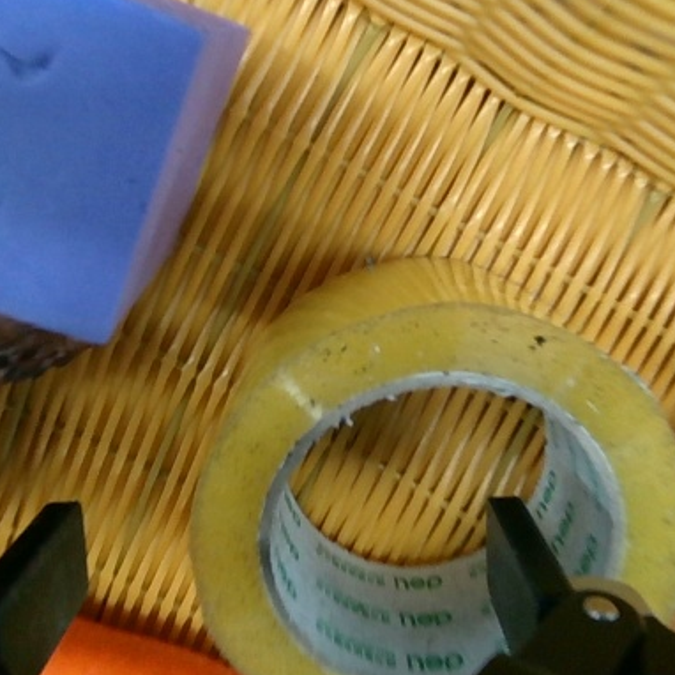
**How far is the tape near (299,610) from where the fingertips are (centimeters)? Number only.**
2.6

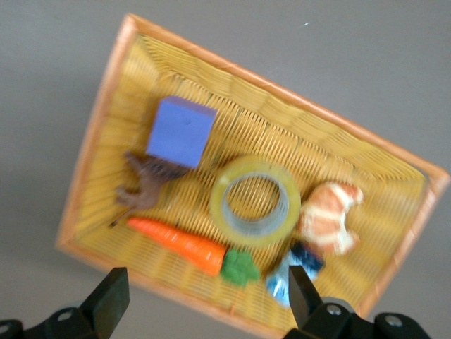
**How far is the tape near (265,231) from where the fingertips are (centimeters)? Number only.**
19.3

